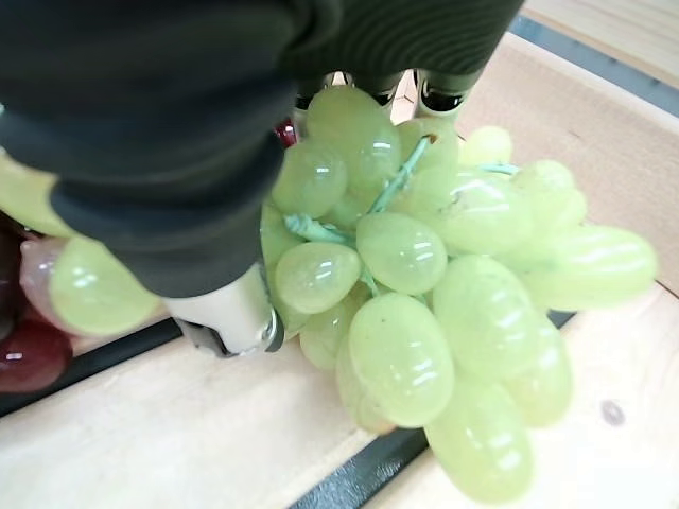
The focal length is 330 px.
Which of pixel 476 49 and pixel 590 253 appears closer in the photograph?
pixel 476 49

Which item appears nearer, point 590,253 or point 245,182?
point 245,182

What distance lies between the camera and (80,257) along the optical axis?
0.11 metres

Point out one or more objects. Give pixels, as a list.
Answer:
- green grapes (424,277)

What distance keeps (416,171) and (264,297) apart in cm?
6.3

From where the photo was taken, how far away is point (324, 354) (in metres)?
0.13

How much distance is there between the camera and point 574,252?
0.385 feet

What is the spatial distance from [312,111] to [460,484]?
13.1cm

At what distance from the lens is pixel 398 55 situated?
72mm

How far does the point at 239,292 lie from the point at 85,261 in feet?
0.21

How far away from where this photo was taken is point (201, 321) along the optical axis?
0.277 ft

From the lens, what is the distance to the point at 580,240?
120 mm

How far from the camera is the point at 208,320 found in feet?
0.28

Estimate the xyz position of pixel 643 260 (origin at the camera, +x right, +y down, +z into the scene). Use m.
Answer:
(0.109, -0.003, 0.114)

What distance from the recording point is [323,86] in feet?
0.38

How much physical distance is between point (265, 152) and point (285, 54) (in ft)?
0.06

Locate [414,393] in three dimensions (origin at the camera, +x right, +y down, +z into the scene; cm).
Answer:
(2.4, 3.3, 8.9)

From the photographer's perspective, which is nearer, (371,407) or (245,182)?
(245,182)
